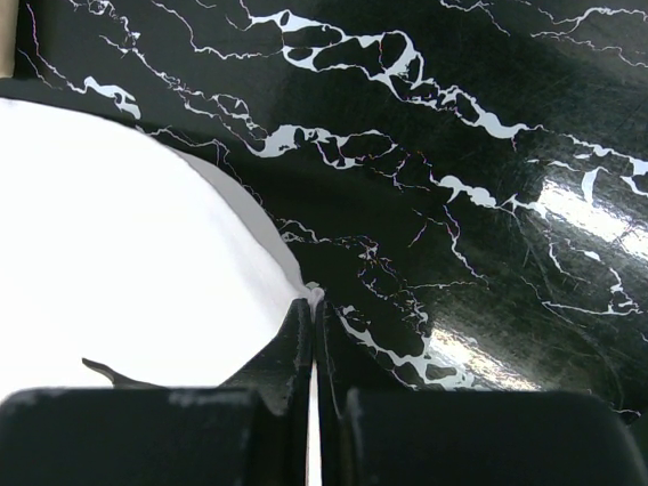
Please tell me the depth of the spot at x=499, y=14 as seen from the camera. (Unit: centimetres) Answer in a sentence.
Relative to the camera, the spot at x=499, y=14 sits at a depth of 20 centimetres.
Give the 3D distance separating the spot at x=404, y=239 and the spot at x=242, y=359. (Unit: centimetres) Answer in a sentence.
Measured point to point, the spot at x=404, y=239 and the spot at x=242, y=359 are 13 centimetres apart.
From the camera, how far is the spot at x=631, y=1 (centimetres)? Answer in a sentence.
Measured from the camera, the spot at x=631, y=1 is 18 centimetres away.
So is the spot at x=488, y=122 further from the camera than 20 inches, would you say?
no
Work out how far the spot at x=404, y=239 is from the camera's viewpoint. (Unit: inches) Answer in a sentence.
The spot at x=404, y=239 sits 10 inches from the camera.
